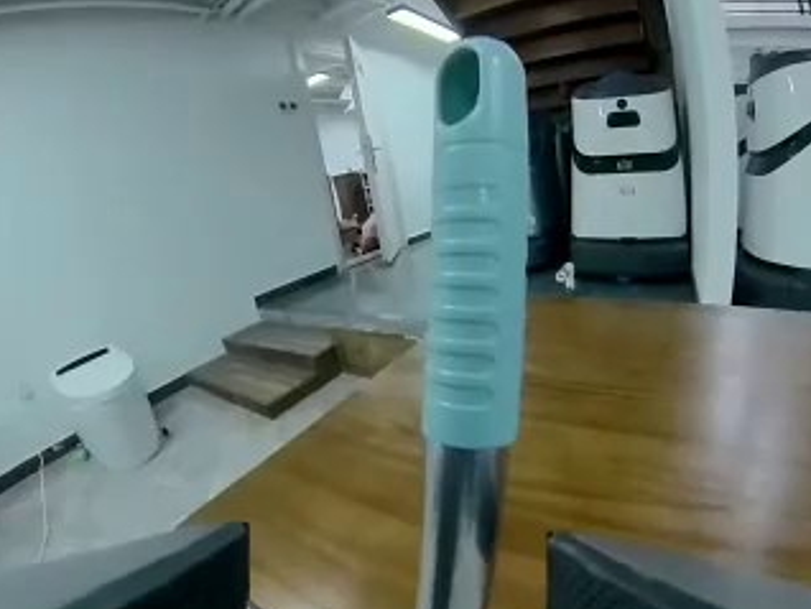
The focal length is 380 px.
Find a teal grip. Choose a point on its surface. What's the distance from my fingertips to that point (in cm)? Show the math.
Where the fingertips would meet: pixel (370, 517), depth: about 10.7 cm
Teal grip: pixel (480, 161), depth: about 7.5 cm
Forward = object depth - fingertip depth = 7.5 - 10.7 = -3.2 cm
Right of the fingertips: about 2.5 cm
Down from the fingertips: about -9.0 cm
Distance = sqrt(forward^2 + right^2 + down^2) = sqrt((-3.2)^2 + 2.5^2 + (-9.0)^2) = 9.9 cm
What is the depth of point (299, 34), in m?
2.705
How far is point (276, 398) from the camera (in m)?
1.885
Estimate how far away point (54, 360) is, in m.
1.718
